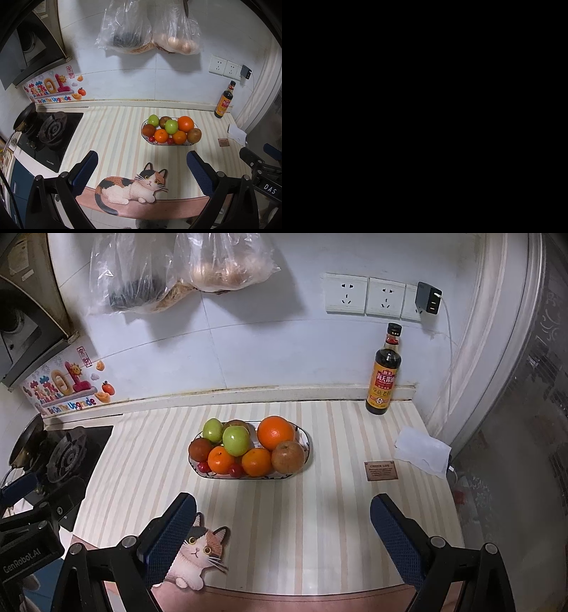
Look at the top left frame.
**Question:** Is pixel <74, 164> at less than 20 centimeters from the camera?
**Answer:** Nope

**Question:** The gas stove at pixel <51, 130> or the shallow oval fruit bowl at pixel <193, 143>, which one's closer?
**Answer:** The shallow oval fruit bowl

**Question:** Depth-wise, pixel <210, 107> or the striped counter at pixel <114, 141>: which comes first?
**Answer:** The striped counter at pixel <114, 141>

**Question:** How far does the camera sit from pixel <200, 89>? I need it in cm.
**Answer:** 50 centimeters

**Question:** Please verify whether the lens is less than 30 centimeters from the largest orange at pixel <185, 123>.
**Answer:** Nope

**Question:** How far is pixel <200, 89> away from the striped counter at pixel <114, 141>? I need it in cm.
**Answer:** 51 centimeters

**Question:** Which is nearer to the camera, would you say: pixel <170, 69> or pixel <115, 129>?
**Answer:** Pixel <170, 69>

